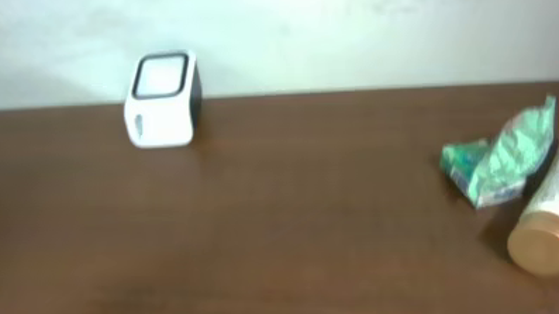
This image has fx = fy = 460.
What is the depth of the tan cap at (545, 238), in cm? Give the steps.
Physical size ≈ 5.3 cm
Edge pixels: (529, 271), (557, 216)
Size in the image = √((557 − 529)² + (271 − 216)²) = 62 px
Distance = focal length × physical size ÷ size in the image = 460 × 5.3 ÷ 62 = 39.3 cm
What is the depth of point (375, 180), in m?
0.515
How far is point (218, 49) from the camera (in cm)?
68.4
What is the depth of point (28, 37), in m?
0.712
